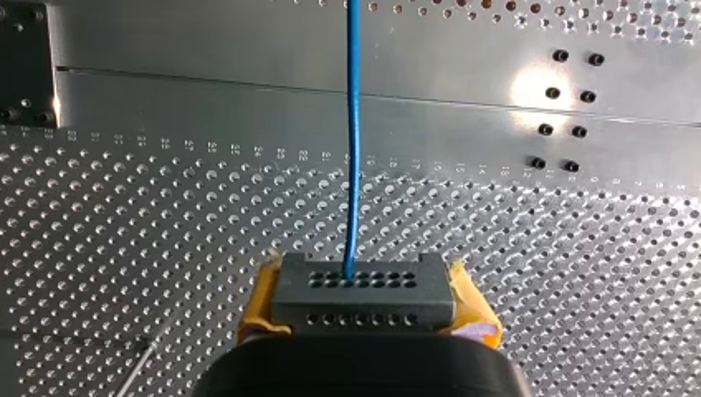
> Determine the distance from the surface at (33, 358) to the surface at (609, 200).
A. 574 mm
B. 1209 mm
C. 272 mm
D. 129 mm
A
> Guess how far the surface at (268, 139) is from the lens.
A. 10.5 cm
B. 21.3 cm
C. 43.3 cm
C
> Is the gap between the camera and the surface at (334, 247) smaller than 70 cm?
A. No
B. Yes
B
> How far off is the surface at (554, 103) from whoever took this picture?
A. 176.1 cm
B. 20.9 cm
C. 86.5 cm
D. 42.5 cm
D
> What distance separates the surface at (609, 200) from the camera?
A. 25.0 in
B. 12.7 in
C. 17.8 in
C
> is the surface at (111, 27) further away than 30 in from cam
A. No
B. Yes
A
